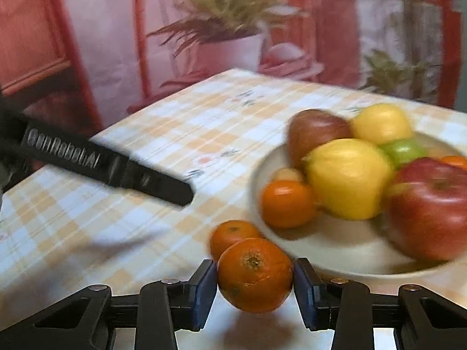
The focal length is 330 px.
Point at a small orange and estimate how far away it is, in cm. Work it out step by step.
Location: (254, 270)
Opposite edges: (254, 238), (254, 312)
Size in the image = 312 - 238 = 74 px
True size ≈ 3.1 cm
Depth = focal length * true size / size in the image = 330 * 3.1 / 74 = 13.8 cm
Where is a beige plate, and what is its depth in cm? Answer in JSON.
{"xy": [353, 250], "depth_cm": 22.1}
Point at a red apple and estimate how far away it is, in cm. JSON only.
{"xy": [434, 204], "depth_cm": 16.1}
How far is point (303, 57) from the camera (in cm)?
73.6
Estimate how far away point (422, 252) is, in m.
0.170
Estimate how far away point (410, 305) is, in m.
0.075
